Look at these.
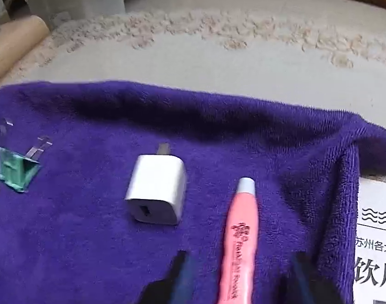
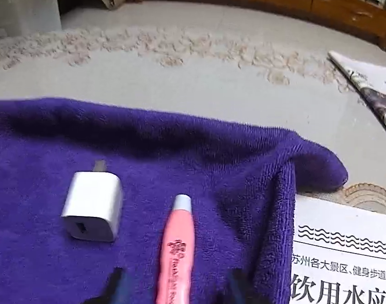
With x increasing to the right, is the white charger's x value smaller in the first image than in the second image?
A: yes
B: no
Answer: B: no
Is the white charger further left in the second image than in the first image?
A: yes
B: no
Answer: A: yes
